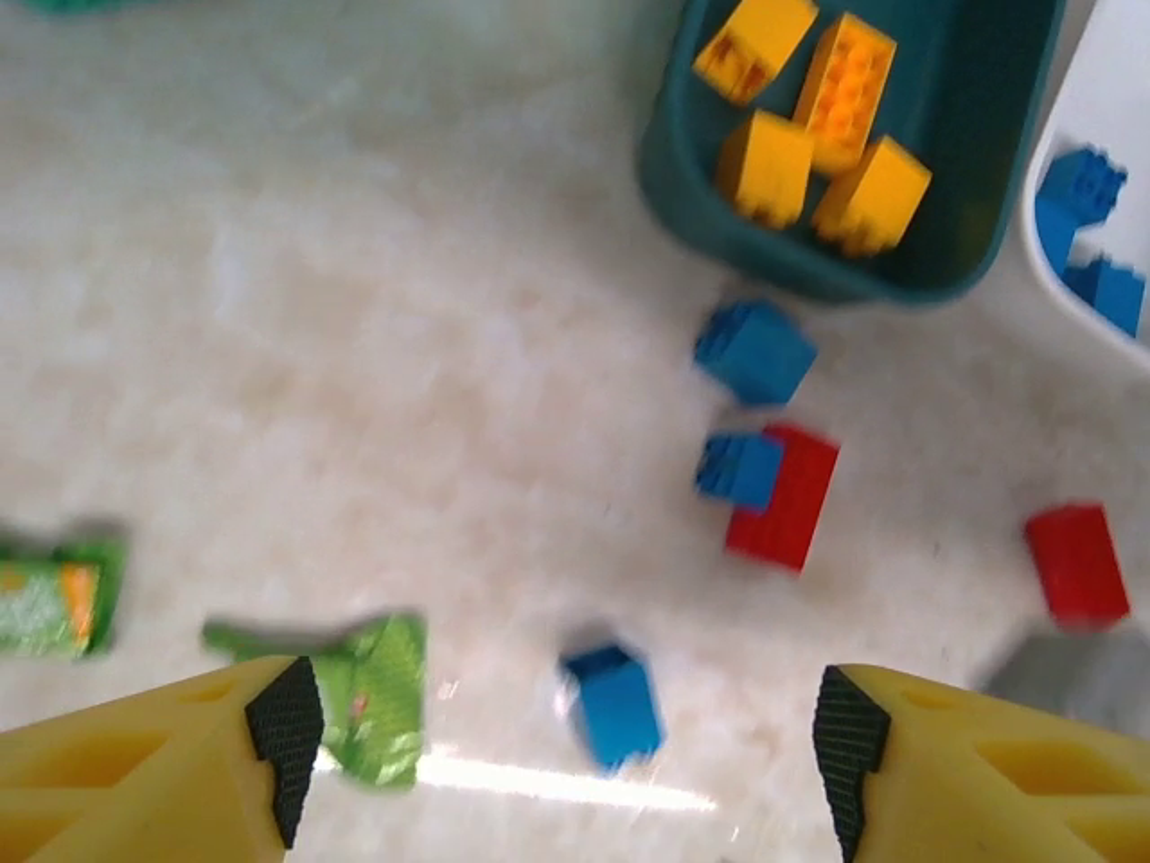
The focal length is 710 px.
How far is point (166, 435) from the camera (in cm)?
27.7
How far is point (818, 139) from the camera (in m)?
0.33
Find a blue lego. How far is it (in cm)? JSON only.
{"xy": [615, 705], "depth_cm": 29.1}
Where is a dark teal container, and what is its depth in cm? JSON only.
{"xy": [971, 216], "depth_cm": 31.9}
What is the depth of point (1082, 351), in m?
0.35
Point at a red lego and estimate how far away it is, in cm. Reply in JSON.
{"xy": [1075, 561], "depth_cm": 37.0}
